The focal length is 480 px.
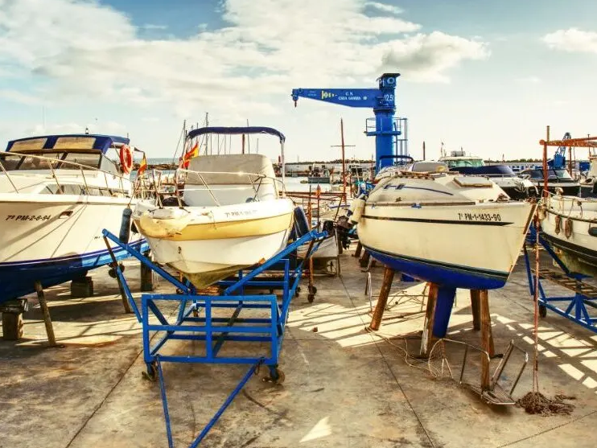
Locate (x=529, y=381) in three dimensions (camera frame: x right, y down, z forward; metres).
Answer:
(2.81, 1.92, 6.41)

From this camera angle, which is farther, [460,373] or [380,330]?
[380,330]

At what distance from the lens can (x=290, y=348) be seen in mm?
7285

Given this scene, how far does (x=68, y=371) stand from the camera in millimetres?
6327

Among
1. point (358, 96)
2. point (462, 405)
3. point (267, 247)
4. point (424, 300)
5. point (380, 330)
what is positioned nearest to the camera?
point (462, 405)

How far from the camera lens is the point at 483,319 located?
6.38 metres

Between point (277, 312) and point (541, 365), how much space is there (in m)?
3.66

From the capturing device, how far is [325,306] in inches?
375

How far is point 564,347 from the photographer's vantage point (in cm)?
759

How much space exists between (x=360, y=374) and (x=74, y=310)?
18.8ft

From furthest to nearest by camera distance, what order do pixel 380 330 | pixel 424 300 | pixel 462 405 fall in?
1. pixel 424 300
2. pixel 380 330
3. pixel 462 405

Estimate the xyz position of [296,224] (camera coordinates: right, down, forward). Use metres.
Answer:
(-0.05, 0.00, 8.52)

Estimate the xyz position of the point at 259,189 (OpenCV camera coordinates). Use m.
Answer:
(-0.67, -0.59, 8.02)

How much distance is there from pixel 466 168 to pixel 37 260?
15.7 meters

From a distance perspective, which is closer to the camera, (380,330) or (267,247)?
(267,247)

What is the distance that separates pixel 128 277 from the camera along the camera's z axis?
12186 millimetres

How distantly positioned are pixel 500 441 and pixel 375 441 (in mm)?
1203

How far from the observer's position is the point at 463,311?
941cm

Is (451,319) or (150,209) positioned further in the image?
(451,319)

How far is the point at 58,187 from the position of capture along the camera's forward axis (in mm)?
7383

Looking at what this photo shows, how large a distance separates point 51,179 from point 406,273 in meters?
5.92

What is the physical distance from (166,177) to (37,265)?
107 inches

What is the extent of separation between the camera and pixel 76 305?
943 centimetres
